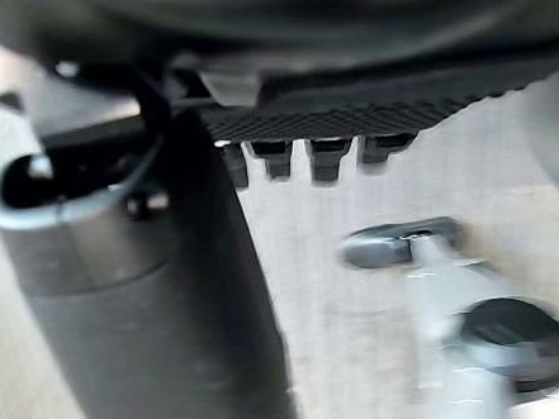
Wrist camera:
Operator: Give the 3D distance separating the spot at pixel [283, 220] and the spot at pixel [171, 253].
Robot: That's roughly 0.61 metres.
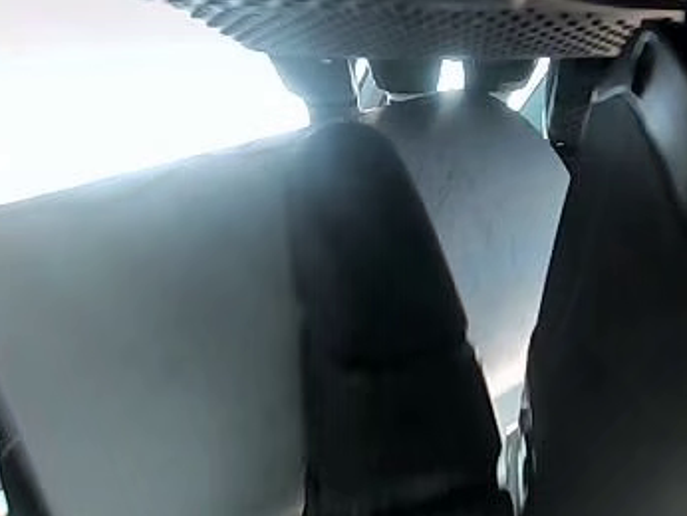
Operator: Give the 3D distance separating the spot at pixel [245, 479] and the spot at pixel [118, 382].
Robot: That's roughly 0.02 metres.
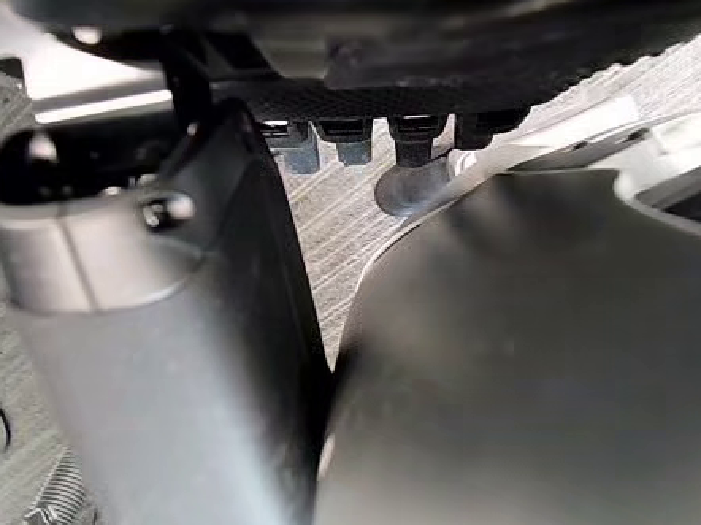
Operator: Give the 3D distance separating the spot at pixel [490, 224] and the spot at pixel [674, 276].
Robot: That's roughly 0.04 metres.
